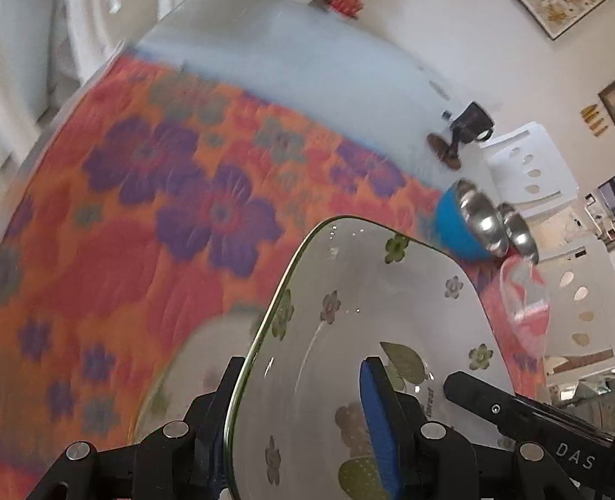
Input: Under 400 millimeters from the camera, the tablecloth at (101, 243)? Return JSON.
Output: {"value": true}
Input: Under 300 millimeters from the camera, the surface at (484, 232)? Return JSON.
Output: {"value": false}
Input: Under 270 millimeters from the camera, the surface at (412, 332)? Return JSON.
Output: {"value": true}
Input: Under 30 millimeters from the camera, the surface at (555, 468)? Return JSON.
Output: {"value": false}
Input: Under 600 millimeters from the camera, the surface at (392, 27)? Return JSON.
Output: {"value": false}
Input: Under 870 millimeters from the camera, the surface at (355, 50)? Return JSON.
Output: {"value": true}
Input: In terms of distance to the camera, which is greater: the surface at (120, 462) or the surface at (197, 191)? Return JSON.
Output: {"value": "surface at (197, 191)"}
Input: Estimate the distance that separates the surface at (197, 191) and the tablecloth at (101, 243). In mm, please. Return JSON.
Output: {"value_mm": 95}
